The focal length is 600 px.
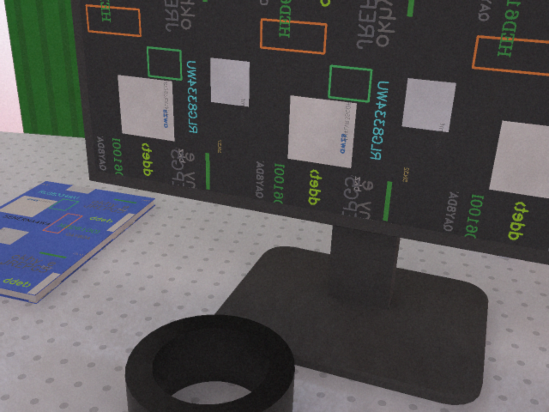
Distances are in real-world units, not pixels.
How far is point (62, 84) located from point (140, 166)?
33.60 inches

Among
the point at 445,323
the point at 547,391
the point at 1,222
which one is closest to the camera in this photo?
the point at 547,391

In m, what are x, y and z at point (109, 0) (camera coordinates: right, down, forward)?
(-0.135, -0.168, 0.488)

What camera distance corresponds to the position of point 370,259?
0.507m

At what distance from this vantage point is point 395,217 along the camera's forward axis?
474 millimetres

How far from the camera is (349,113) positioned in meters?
0.454

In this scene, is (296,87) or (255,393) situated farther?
(296,87)

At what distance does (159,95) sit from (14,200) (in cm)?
30.2

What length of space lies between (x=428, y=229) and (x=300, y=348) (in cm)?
13.7

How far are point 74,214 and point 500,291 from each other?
46.2 cm

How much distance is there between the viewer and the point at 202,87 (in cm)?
48.9

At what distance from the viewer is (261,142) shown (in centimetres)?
49.0

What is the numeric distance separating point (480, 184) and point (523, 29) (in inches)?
4.41

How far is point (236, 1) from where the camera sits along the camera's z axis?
0.452m

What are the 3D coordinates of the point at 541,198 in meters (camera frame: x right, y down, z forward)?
(0.192, -0.005, 0.429)

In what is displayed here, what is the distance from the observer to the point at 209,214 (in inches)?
27.95

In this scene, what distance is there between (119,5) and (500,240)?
35.5 cm

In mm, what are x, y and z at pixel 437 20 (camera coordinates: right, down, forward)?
(111, -127, 408)

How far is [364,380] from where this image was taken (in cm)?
44.5

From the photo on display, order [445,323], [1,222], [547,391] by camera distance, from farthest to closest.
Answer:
[1,222], [445,323], [547,391]

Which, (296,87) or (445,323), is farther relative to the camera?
(445,323)

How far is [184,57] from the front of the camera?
0.484 m
